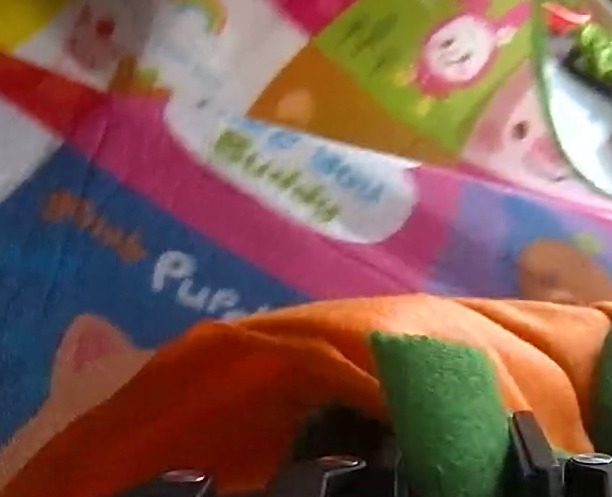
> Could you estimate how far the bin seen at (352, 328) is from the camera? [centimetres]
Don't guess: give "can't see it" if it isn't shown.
can't see it
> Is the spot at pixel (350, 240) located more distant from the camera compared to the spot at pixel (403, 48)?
no
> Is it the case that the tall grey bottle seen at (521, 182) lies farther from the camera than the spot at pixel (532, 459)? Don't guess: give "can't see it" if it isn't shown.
can't see it
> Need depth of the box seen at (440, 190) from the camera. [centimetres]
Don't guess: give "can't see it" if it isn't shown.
can't see it
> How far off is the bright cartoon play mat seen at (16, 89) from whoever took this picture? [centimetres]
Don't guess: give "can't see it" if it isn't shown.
~34.5 cm
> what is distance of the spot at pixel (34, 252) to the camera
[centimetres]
~29.2 cm
